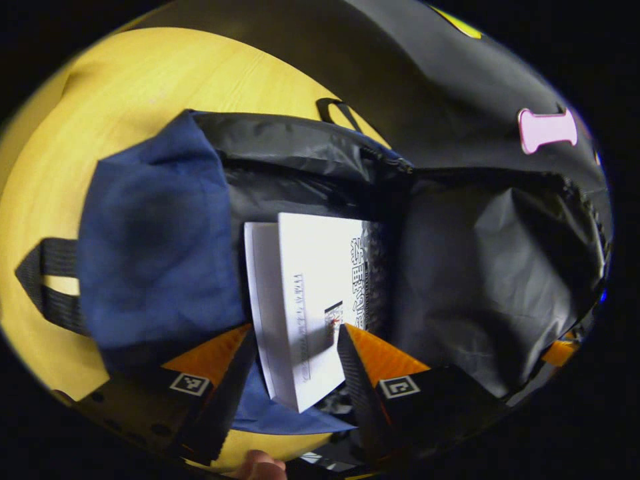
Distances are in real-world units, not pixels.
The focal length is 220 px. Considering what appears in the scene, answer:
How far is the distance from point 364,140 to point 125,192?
0.585ft

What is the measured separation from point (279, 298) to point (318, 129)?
139 millimetres

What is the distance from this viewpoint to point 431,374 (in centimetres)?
6.1

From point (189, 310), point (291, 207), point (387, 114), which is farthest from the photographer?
point (387, 114)

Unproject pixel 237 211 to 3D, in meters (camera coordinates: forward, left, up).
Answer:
(0.144, 0.059, 0.023)

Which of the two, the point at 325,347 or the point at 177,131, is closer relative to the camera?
the point at 177,131

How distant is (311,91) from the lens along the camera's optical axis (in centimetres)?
27.2

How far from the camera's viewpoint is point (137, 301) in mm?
85

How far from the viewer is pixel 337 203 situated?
0.203m

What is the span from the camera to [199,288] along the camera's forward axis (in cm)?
11.9

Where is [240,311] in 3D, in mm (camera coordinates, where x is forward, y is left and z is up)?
(137, 56, -58)

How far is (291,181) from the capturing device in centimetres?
17.6

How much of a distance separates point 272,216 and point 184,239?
7.4 cm

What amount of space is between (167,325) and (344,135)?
0.657 feet

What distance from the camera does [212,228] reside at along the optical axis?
0.126 meters

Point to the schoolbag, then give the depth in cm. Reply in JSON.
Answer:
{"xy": [159, 240], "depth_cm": 9.8}

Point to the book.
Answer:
(306, 299)

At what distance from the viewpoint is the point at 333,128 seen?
0.148 m

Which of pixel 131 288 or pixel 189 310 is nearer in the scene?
pixel 131 288
